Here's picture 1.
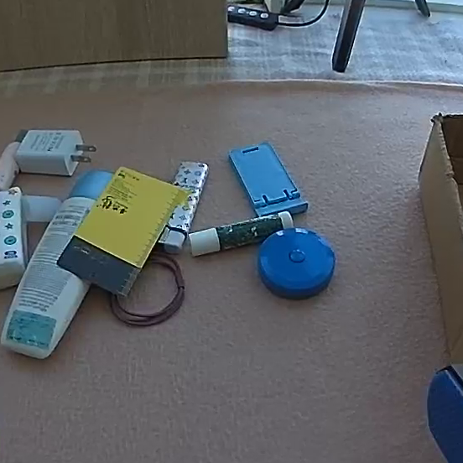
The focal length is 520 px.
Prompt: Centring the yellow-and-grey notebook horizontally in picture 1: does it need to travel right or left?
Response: Right.

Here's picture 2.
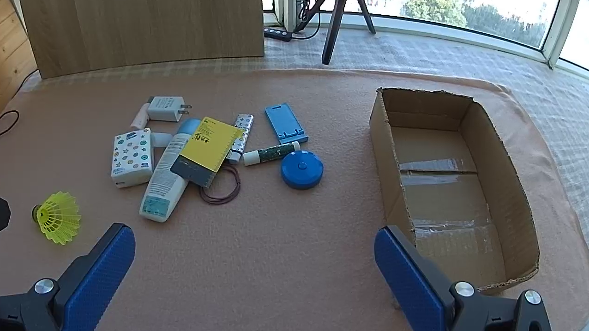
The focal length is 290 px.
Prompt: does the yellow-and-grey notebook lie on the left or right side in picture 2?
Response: Left.

